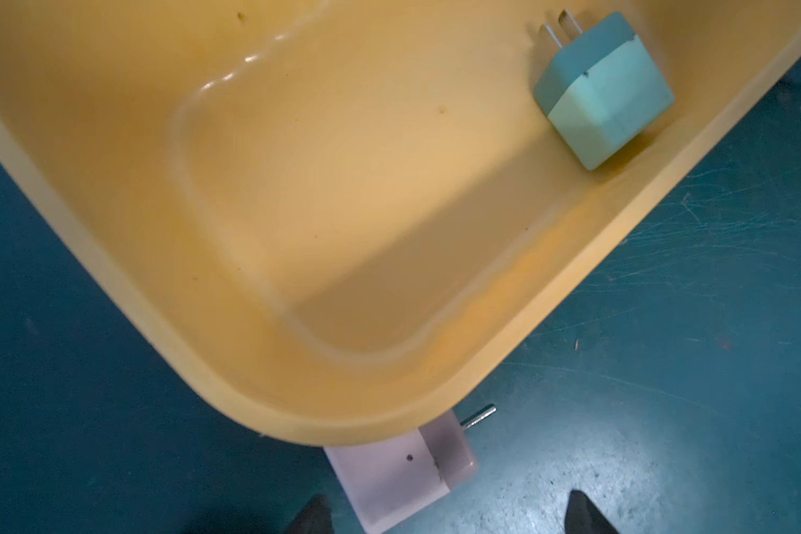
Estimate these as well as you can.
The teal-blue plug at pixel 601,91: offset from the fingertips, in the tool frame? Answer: Right: 61 millimetres, up: 89 millimetres and forward: 97 millimetres.
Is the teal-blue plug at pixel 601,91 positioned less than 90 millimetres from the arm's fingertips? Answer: Nope.
